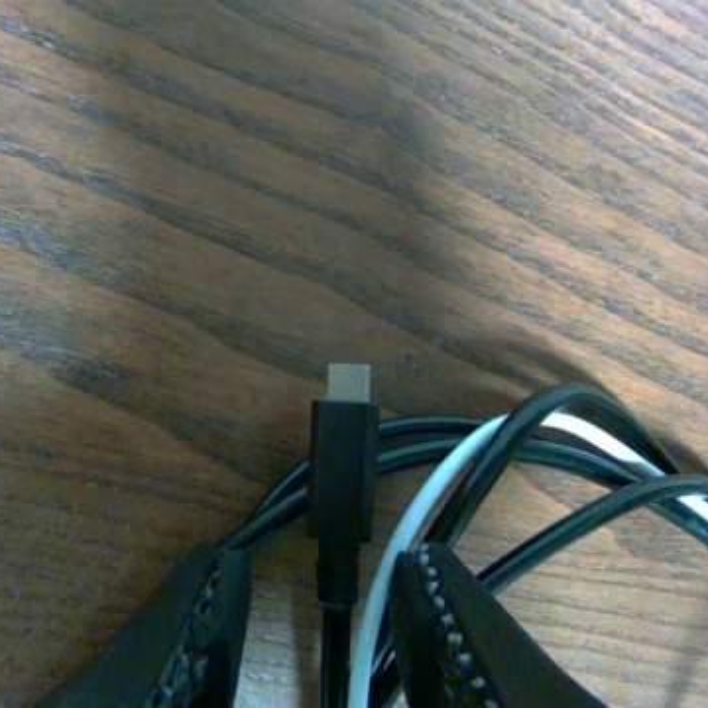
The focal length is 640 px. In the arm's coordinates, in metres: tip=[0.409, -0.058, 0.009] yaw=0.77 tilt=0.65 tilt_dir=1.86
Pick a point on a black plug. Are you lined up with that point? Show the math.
Black plug: at (343, 413)
Going straight down, the gripper lands at: (312, 576)
Offset right in the picture ≈ 0.003 m
Offset up in the picture ≈ 0.025 m
Picture right, in the arm's axes = (cos(yaw), sin(yaw)) = (cos(0.77), sin(0.77)) = (0.718, 0.696)
Picture up, in the arm's axes = (-sin(yaw), cos(yaw)) = (-0.696, 0.718)
Move = offset right × picture right + offset up × picture up = 0.003 × (0.718, 0.696) + 0.025 × (-0.696, 0.718) = (-0.015, 0.020) m
Goal = tip + move = (0.409, -0.058) + (-0.015, 0.020) = (0.394, -0.038) m
Distance to move = √((-0.015)² + 0.020²) = 0.025 m
Lined up (within 0.02 m)? 0.025 ≥ 0.02, so no
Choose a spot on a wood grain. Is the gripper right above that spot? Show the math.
Wood grain: at (71, 213)
Going straight down, the gripper lands at: (312, 576)
Offset right in the picture ≈ -0.038 m
Offset up in the picture ≈ 0.057 m
Picture right, in the arm's axes = (cos(yaw), sin(yaw)) = (cos(0.77), sin(0.77)) = (0.718, 0.696)
Picture up, in the arm's axes = (-sin(yaw), cos(yaw)) = (-0.696, 0.718)
Move = offset right × picture right + offset up × picture up = -0.038 × (0.718, 0.696) + 0.057 × (-0.696, 0.718) = (-0.067, 0.014) m
Goal = tip + move = (0.409, -0.058) + (-0.067, 0.014) = (0.342, -0.044) m
Distance to move = √((-0.067)² + 0.014²) = 0.068 m
Lined up (within 0.02 m)? 0.068 ≥ 0.02, so no
